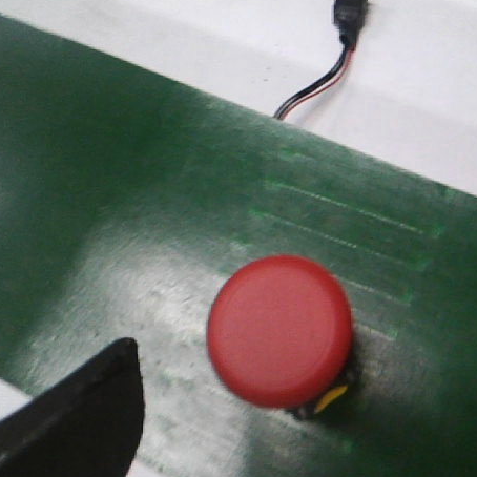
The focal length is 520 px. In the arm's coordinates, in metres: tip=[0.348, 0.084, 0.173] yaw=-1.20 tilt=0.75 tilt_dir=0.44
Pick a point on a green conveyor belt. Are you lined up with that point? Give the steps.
Green conveyor belt: at (105, 182)
Going straight down, the gripper lands at: (329, 384)
Gap right in the picture ≈ -0.103 m
Gap up in the picture ≈ 0.098 m
Picture right, in the arm's axes = (cos(yaw), sin(yaw)) = (cos(-1.20), sin(-1.20)) = (0.362, -0.932)
Picture up, in the arm's axes = (-sin(yaw), cos(yaw)) = (0.932, 0.362)
Move = gap right * picture right + gap up * picture up = -0.103 * (0.362, -0.932) + 0.098 * (0.932, 0.362) = (0.054, 0.131) m
Goal = tip + move = (0.348, 0.084) + (0.054, 0.131) = (0.402, 0.215) m
Length of the move = sqrt(0.054^2 + 0.131^2) = 0.142 m
Lined up (within 0.02 m)? 0.142 >= 0.02, so no
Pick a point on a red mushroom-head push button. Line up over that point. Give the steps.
Red mushroom-head push button: at (280, 329)
Going straight down, the gripper lands at: (329, 384)
Gap right in the picture ≈ -0.013 m
Gap up in the picture ≈ 0.015 m
Picture right, in the arm's axes = (cos(yaw), sin(yaw)) = (cos(-1.20), sin(-1.20)) = (0.362, -0.932)
Picture up, in the arm's axes = (-sin(yaw), cos(yaw)) = (0.932, 0.362)
Move = gap right * picture right + gap up * picture up = -0.013 * (0.362, -0.932) + 0.015 * (0.932, 0.362) = (0.009, 0.018) m
Goal = tip + move = (0.348, 0.084) + (0.009, 0.018) = (0.357, 0.102) m
Length of the move = sqrt(0.009^2 + 0.018^2) = 0.02012 m
Lined up before the move (within 0.02 m)? 0.02012 >= 0.02, so no
